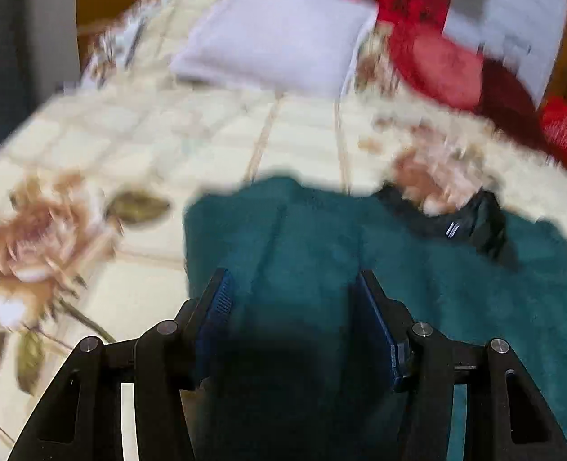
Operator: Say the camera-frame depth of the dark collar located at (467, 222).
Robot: 0.232 m.
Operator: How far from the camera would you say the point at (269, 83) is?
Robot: 0.508 m.
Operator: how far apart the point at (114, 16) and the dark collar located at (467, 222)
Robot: 1.184 m.
